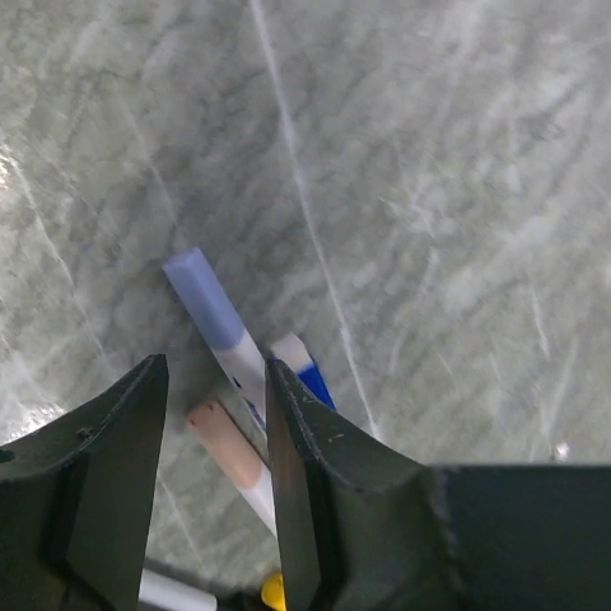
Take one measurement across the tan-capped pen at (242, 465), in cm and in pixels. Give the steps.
Physical size ≈ 1.2 cm
Edges: (228, 476), (257, 455)
Size in pixels = √((257 - 228)² + (476 - 455)²) = 36 px
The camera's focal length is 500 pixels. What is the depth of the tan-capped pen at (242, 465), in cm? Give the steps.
Depth = focal length × physical size / size in pixels = 500 × 1.2 / 36 = 16.7 cm
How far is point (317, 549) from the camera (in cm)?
5.7
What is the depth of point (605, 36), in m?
0.160
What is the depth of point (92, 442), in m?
0.083
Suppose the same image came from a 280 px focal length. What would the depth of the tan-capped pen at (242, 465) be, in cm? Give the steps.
Depth = focal length × physical size / size in pixels = 280 × 1.2 / 36 = 9.3 cm
